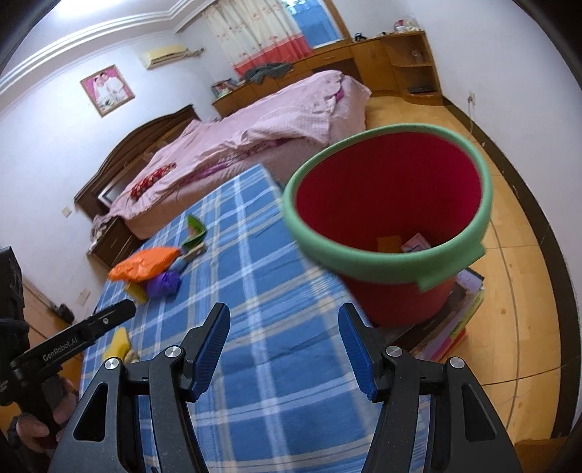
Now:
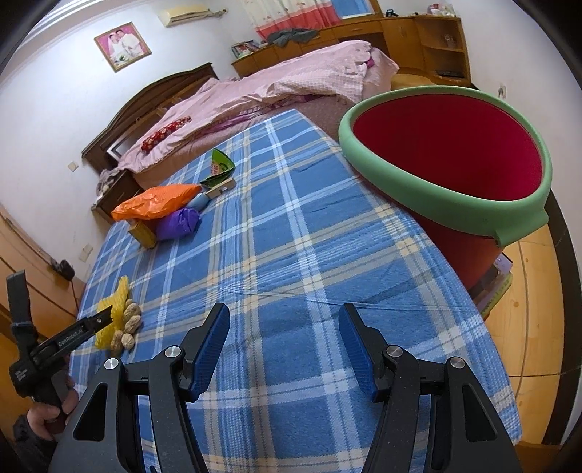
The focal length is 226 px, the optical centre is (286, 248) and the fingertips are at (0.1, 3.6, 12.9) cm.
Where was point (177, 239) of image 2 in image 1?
[164, 297]
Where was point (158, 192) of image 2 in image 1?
[145, 255]
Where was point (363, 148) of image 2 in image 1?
[297, 219]
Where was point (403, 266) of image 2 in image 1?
[321, 321]
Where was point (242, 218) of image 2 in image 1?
[211, 281]
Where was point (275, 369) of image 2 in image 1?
[232, 397]
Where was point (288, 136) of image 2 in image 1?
[251, 197]
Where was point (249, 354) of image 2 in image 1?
[215, 387]
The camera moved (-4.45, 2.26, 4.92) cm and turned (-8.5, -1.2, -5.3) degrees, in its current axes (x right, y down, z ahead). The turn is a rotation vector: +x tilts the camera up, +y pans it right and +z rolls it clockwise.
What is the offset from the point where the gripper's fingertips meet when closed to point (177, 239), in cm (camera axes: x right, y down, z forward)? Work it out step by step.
In image 1: (164, 297)
Lens distortion: too large to triangulate
Estimated depth: about 25.7 cm
Right of the camera: about -13.5 cm
Down from the camera: about -1.1 cm
Offset = (right, down, depth) - fingertips = (-13.5, -1.1, 25.7) - (0.1, 3.6, 12.9) = (-13.6, -4.7, 12.8) cm
Between the fingers? no
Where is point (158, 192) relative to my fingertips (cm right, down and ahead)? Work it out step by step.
In image 1: (145, 255)
Lens distortion: too large to triangulate
Estimated depth: about 27.2 cm
Right of the camera: about -18.0 cm
Down from the camera: about -7.9 cm
Offset = (right, down, depth) - fingertips = (-18.0, -7.9, 27.2) - (0.1, 3.6, 12.9) = (-18.1, -11.5, 14.3) cm
Between the fingers? no
